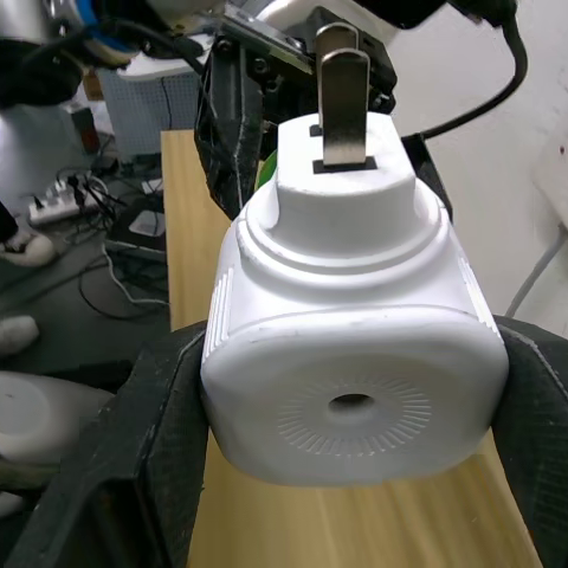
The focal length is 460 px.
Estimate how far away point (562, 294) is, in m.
0.34
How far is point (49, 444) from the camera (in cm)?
38.4
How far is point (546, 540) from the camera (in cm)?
6.9
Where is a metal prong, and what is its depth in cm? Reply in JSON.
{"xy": [344, 65], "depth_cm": 6.6}
